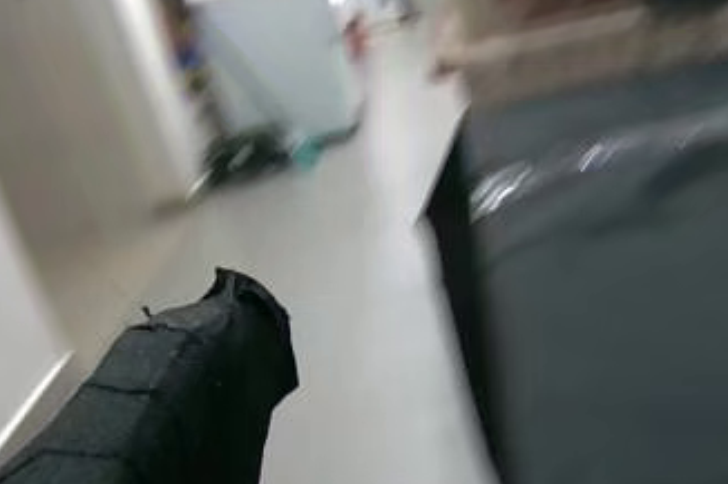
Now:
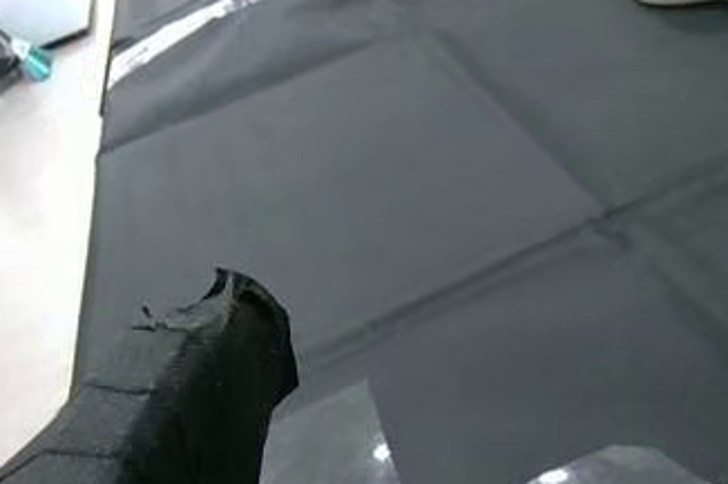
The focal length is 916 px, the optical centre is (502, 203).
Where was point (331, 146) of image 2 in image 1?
[727, 301]
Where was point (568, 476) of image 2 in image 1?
out of view
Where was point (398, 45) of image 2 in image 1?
out of view
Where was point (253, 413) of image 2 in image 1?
on the gripper
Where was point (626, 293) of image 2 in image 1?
out of view
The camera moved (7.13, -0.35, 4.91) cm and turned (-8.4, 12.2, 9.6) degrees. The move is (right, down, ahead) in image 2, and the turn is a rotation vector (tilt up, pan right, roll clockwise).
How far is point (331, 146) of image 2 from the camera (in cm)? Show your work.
Same point in image 1: (727, 301)
Lens distortion: small
Corrected for the turn = (727, 301) rotated by (8.4, -12.2, -9.6) degrees = (529, 144)
Shift in x = 529 - 331 = 198 px
Pixels from centre = 529 - 502 = 27 px
Depth = (focal length × move right - pixels from centre × move ahead) / shift = (916 × 7.13 - 27 × 4.91) / 198 = (6531.08 - 132.57) / 198 = 6398.51 / 198 = 32.3 cm
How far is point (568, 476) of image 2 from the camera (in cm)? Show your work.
Same point in image 1: out of view, so can't triangulate
Depth ≈ 16.9 cm
